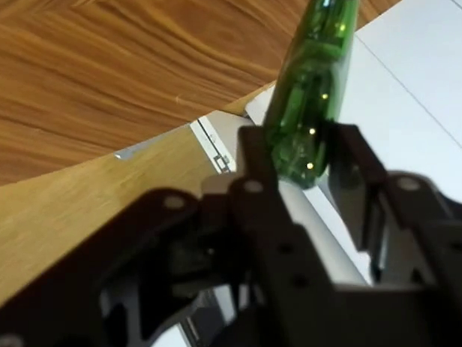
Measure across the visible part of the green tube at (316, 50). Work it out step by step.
Physical span ≈ 1.8 cm
Edges: (290, 44), (348, 59)
Apparent span = √((348 - 290)² + (59 - 44)²) = 60 px
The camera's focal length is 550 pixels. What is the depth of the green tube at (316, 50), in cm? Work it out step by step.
Depth = focal length · physical span / apparent span = 550 · 1.8 / 60 = 16.5 cm
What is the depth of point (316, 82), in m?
0.17
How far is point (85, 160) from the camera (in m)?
0.48
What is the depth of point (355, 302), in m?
0.09
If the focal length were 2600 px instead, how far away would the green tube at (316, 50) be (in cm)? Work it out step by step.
Depth = focal length · physical span / apparent span = 2600 · 1.8 / 60 = 78.0 cm
